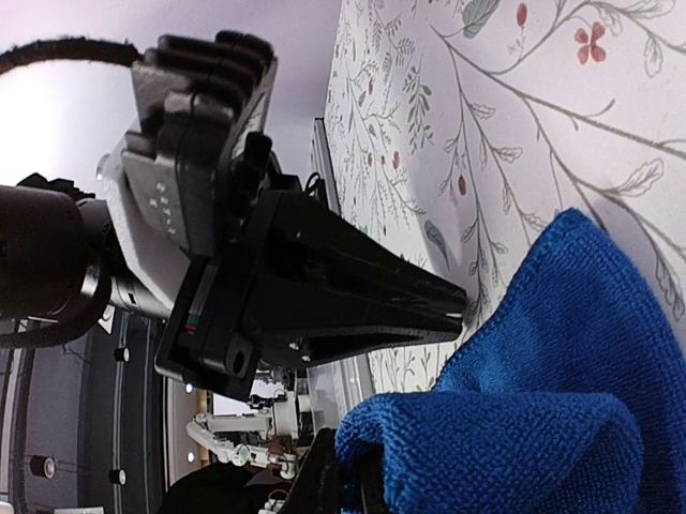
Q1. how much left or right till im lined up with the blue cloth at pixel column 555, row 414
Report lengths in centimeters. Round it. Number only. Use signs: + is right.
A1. 4

